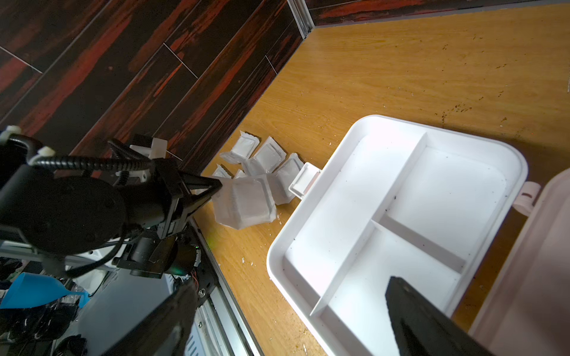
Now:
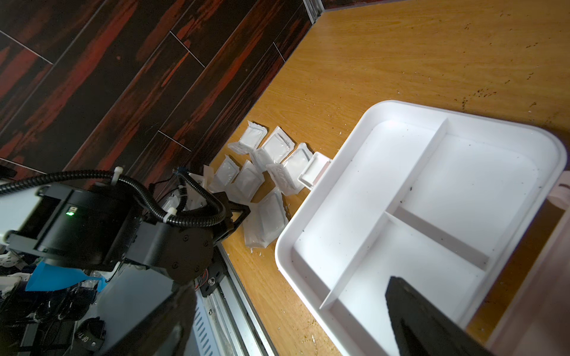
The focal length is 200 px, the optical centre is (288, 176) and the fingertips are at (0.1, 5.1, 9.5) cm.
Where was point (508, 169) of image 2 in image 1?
[480, 179]
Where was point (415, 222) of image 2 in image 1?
[399, 229]
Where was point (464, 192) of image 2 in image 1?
[443, 201]
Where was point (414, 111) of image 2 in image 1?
[397, 126]
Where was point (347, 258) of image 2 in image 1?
[336, 265]
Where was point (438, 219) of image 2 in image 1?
[420, 226]
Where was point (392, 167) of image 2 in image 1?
[378, 177]
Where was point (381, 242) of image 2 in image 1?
[368, 249]
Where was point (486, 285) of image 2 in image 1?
[462, 288]
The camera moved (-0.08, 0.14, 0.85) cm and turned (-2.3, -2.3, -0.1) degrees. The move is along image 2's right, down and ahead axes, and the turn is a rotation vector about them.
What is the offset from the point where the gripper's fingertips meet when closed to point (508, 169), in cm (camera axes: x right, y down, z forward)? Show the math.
In image 1: (480, 179)
Lens distortion: small
With the camera's turn undone = (480, 179) rotated by (2.3, 2.3, 0.1) degrees = (496, 171)
Parallax in x = 496 - 508 = -12 px
Pixels from centre = 496 - 288 = 208 px
Depth = (focal length · move right - pixels from centre · move ahead) / parallax = (200 · (-0.08) - 208 · 0.85) / (-12) = (-16 - 176.8) / (-12) = -192.8 / (-12) = 16.1 cm
Right of the camera = (x - centre x) · depth / focal length = (508 - 288) · 16.1 / 200 = 17.7 cm
Down from the camera = (y - centre y) · depth / focal length = (169 - 176) · 16.1 / 200 = -0.6 cm
Offset = (right, down, depth) - fingertips = (17.7, -0.6, 16.1) - (0.1, 5.1, 9.5) = (17.6, -5.7, 6.6) cm
Between the fingers? no
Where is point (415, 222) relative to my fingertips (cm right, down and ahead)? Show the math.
In image 1: (399, 229)
Lens distortion: small
With the camera's turn undone = (399, 229) rotated by (2.3, 2.3, 0.1) degrees = (408, 222)
Parallax in x = 408 - 415 = -7 px, too small to triangulate
Depth ≈ 18.2 cm
Right of the camera ≈ 11.6 cm
Down from the camera ≈ 3.9 cm
Offset = (right, down, depth) - fingertips = (11.6, 3.9, 18.2) - (0.1, 5.1, 9.5) = (11.5, -1.2, 8.7) cm
Between the fingers? no
